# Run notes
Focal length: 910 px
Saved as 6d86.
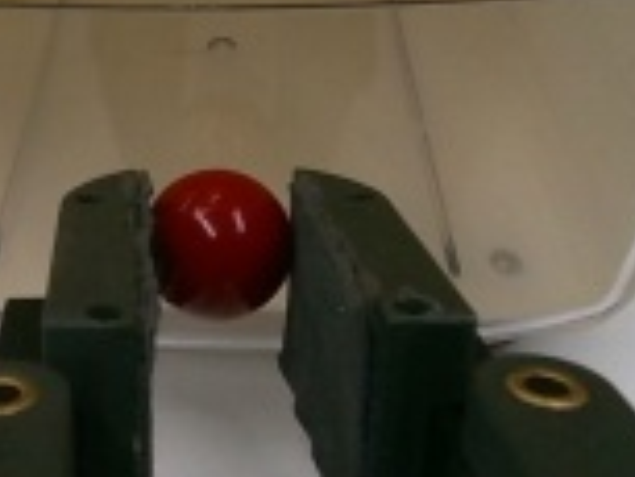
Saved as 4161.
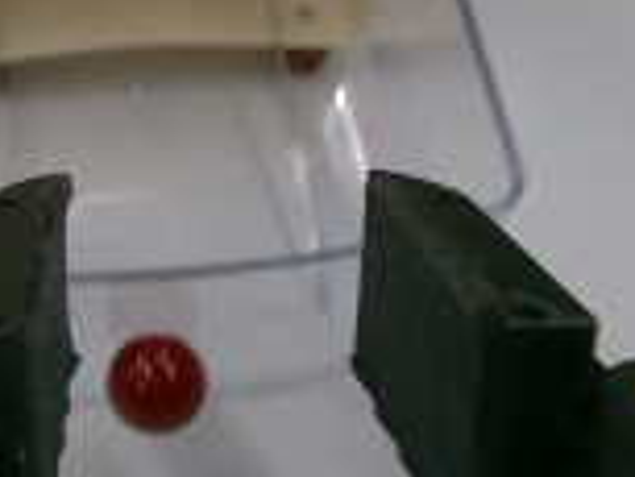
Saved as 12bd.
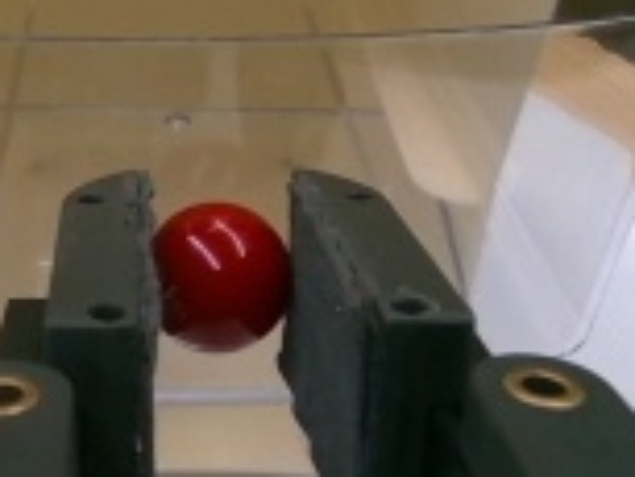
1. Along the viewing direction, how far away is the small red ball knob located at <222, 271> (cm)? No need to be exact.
~10 cm.
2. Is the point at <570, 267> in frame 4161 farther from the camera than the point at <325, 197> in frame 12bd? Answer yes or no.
Yes.
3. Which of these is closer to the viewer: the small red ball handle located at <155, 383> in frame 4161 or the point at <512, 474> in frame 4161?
The point at <512, 474> in frame 4161.
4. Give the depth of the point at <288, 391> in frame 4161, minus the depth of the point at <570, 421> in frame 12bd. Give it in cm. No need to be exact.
13 cm.
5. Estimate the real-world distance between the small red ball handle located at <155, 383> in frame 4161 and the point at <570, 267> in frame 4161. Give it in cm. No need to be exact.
~12 cm.
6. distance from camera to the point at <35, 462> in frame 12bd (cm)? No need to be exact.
~6 cm.
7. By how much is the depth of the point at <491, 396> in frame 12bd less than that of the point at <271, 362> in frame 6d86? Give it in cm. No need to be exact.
9 cm.
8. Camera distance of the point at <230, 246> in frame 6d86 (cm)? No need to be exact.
~10 cm.
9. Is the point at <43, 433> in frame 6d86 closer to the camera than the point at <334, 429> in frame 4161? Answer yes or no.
Yes.
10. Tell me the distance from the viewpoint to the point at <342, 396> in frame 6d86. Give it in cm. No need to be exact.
~8 cm.
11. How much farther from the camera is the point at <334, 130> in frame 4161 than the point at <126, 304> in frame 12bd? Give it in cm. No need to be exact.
18 cm.
